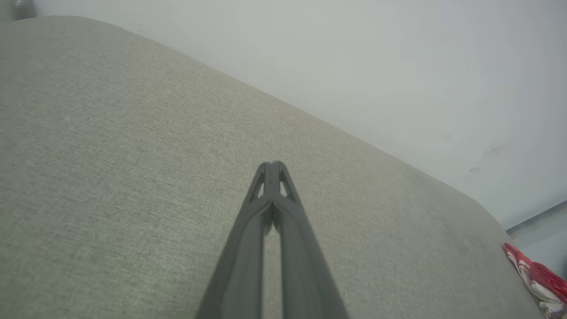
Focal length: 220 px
Give me the range from the camera to the point at (308, 196). [cm] A rough figure will do. Digits only.
26
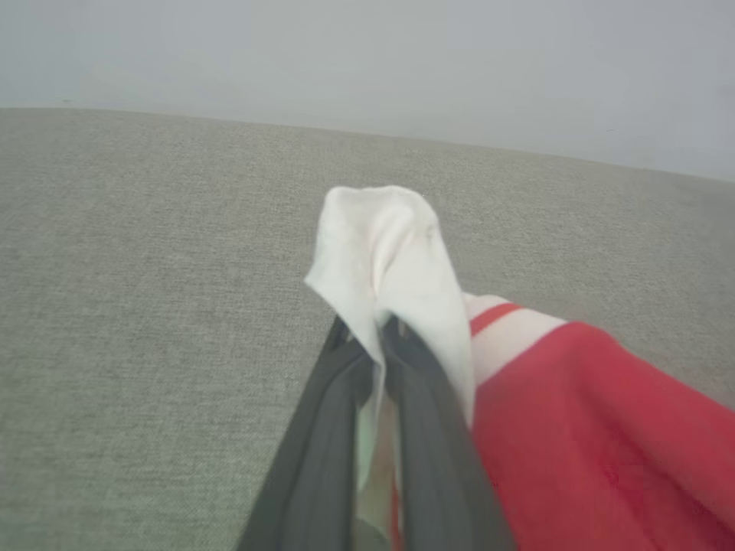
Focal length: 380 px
Give me the range from the camera to the point at (562, 196). [cm] A rough figure will do. Digits only.
28
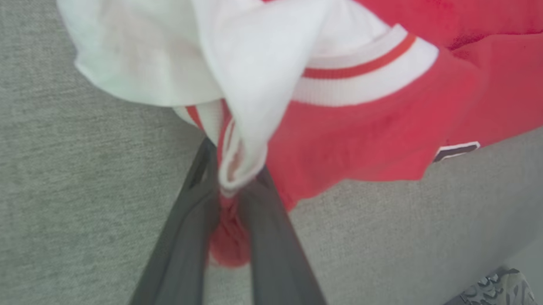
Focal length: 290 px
Give me the range from the camera to the point at (396, 10). [cm] A rough figure will do. Digits only.
17
